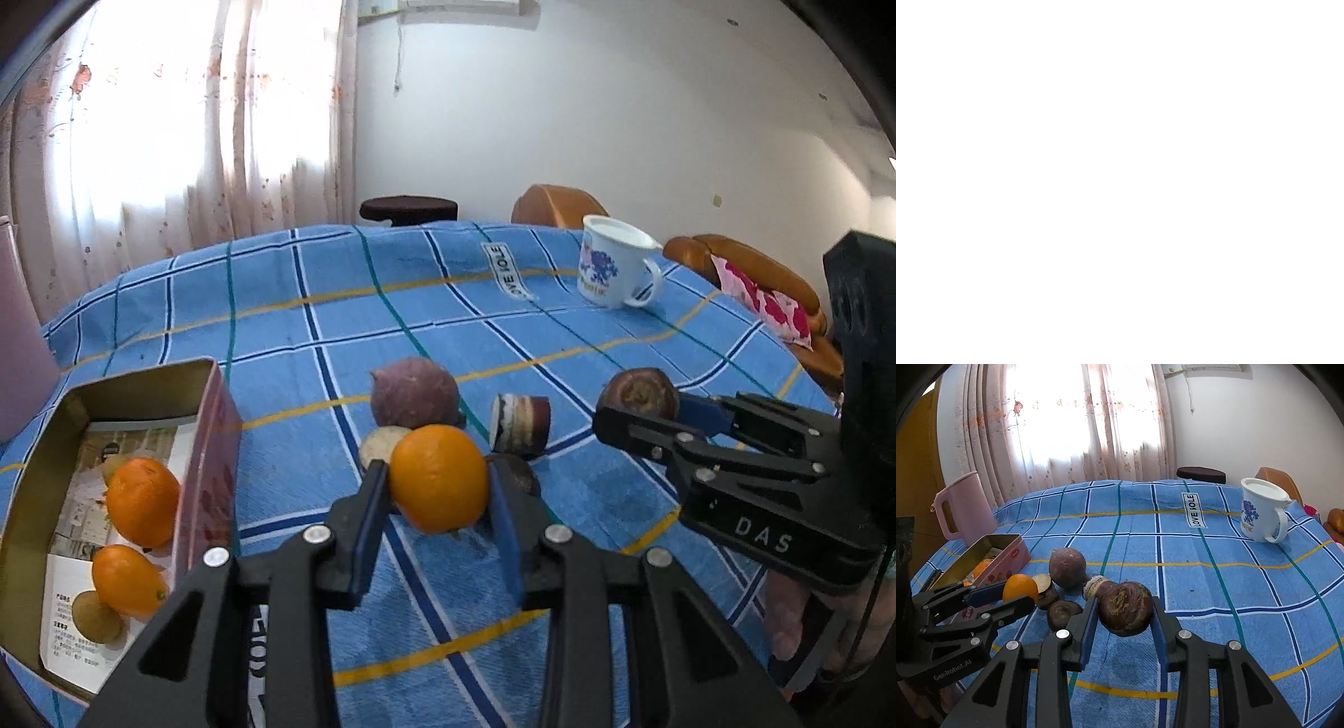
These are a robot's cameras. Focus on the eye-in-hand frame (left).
What's the camera's distance to the pink tin located at (211, 449)?
[A] 13.4cm
[B] 29.2cm
[C] 6.2cm
A
What's the camera's distance to the round purple root located at (413, 392)?
[A] 34.4cm
[B] 16.4cm
[C] 72.1cm
[D] 7.8cm
B
What's the camera's distance to the spot at pixel (468, 539)?
[A] 6.8cm
[B] 14.9cm
B
What's the camera's distance to the spot at pixel (367, 175)?
[A] 107.5cm
[B] 209.7cm
B
What's the camera's distance to the spot at pixel (354, 296)?
[A] 48.3cm
[B] 33.3cm
B
